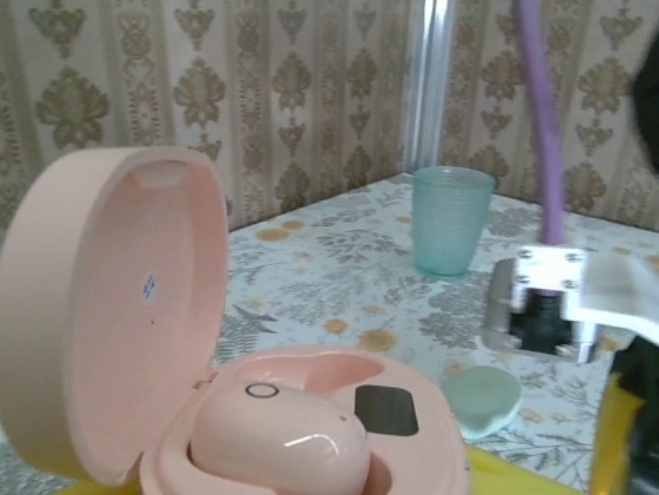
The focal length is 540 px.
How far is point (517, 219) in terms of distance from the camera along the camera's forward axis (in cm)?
71.8

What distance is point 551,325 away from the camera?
186 mm

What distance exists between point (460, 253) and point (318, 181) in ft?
0.966

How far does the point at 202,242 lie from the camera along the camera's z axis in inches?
3.83

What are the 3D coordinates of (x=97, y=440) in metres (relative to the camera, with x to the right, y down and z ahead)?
(-0.026, 0.022, 0.058)

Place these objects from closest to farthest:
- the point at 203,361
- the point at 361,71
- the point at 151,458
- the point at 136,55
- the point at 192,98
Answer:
the point at 151,458 < the point at 203,361 < the point at 136,55 < the point at 192,98 < the point at 361,71

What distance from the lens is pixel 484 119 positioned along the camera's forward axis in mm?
852

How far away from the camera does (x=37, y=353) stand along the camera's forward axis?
0.151 feet

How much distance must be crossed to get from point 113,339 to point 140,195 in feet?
0.066

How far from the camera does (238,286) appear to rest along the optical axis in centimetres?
51.7

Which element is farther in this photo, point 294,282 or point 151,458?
point 294,282

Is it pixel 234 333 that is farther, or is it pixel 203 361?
pixel 234 333

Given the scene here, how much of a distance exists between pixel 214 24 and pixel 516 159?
49.2 centimetres

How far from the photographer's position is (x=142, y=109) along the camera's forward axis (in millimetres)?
534

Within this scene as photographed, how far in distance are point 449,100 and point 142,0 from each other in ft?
1.712

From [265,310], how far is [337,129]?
1.237ft

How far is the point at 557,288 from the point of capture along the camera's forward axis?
0.581ft

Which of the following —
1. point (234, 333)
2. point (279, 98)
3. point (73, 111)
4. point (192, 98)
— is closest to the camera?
point (234, 333)

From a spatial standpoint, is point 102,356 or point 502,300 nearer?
point 102,356

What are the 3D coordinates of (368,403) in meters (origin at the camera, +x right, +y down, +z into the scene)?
(0.005, 0.022, 0.075)

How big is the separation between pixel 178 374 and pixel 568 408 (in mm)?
351

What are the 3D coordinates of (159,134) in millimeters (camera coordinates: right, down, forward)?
(-176, -116, 555)

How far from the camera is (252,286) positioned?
1.701 feet
